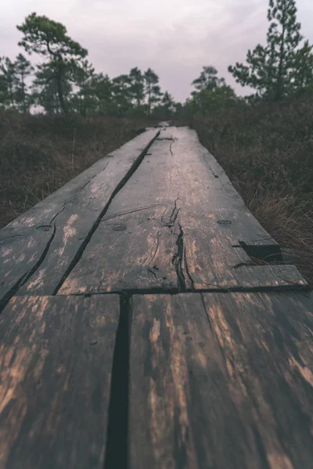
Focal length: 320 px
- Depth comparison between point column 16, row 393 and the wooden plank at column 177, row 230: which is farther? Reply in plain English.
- I think the wooden plank at column 177, row 230.
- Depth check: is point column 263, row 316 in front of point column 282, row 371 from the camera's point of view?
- no
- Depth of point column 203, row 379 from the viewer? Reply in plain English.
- Roughly 25.5 centimetres from the viewpoint.
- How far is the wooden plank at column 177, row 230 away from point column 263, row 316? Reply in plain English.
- Estimated: 19.7 centimetres.
